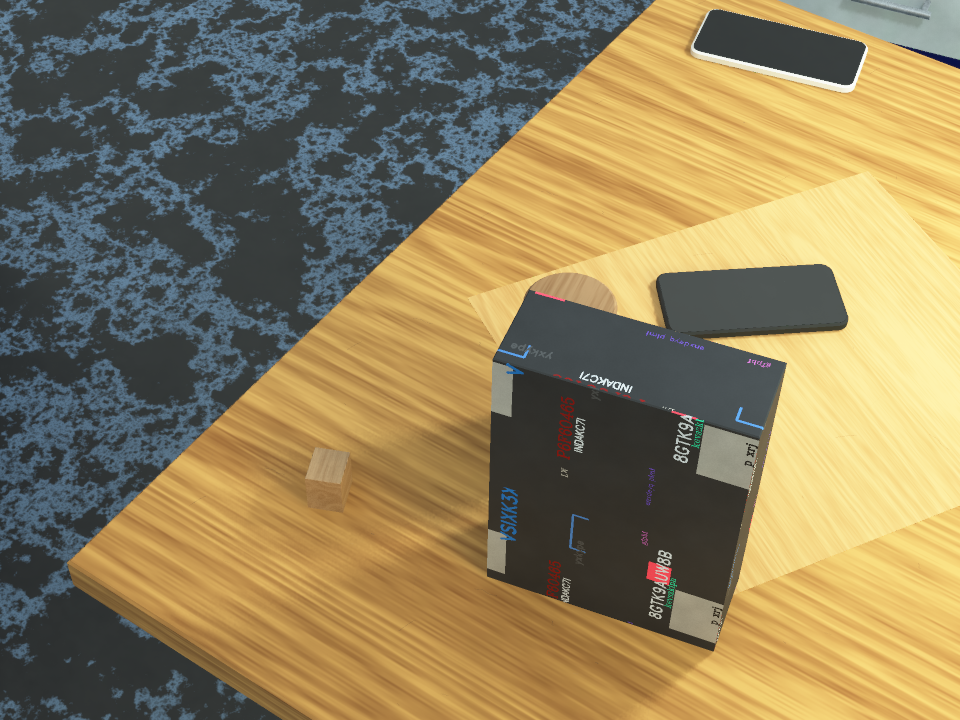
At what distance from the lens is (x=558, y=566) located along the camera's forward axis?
105.0cm

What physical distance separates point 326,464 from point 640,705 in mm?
267

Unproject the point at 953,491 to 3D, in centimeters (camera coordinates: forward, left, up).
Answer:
(114.4, -33.3, -9.3)

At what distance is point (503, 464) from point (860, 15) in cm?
145.2

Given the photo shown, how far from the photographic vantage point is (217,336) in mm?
2111

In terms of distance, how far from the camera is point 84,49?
2.520m

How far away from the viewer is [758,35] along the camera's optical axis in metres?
1.489

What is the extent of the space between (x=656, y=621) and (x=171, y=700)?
2.786ft

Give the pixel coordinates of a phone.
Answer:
[779, 50]

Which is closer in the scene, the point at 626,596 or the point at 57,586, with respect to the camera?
the point at 626,596

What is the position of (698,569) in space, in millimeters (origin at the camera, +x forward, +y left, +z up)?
(996, -134, -128)

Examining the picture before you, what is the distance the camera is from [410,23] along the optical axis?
257.6cm

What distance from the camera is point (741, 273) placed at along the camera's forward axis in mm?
1278

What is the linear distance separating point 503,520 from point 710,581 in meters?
0.136

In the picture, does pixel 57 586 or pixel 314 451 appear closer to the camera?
pixel 314 451

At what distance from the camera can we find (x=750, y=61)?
1.463m

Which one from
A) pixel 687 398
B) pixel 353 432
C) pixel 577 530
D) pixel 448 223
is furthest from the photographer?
pixel 448 223

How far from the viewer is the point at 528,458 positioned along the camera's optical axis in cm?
98.3
